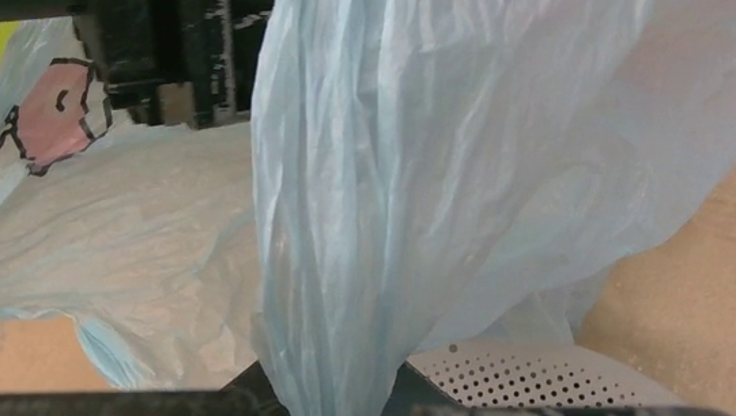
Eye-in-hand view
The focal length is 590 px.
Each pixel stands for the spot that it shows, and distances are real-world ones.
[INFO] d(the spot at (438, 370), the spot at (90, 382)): 27 centimeters.
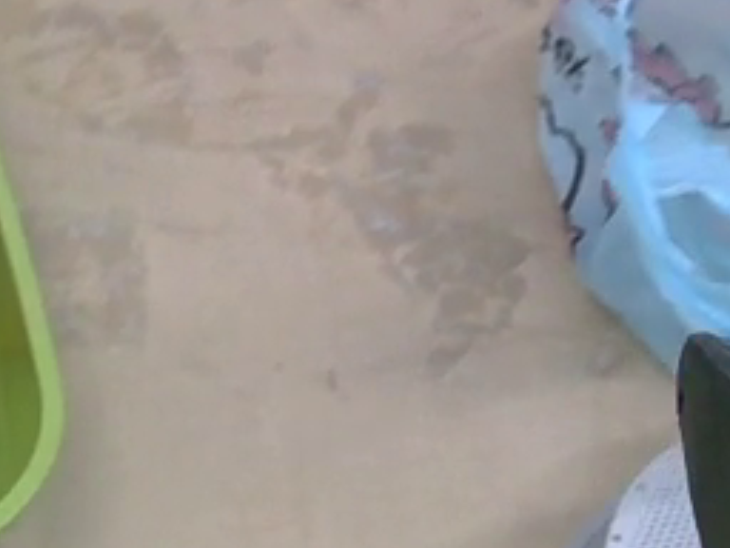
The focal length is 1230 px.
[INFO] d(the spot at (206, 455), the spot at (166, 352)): 6 centimeters.
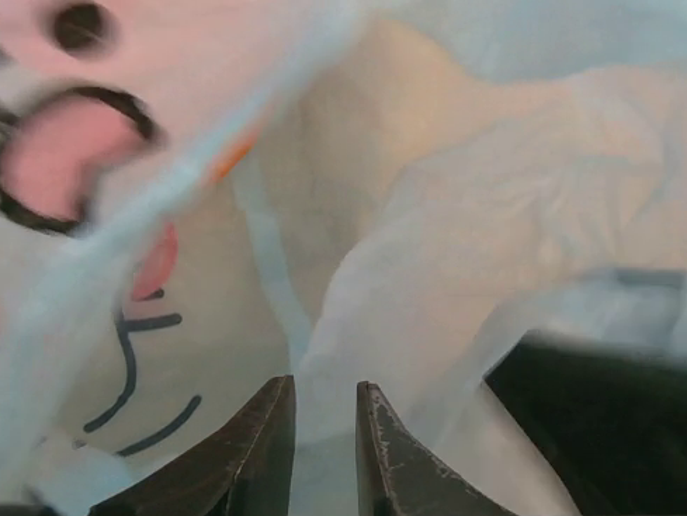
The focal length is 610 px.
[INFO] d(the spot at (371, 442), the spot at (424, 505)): 3 centimeters.
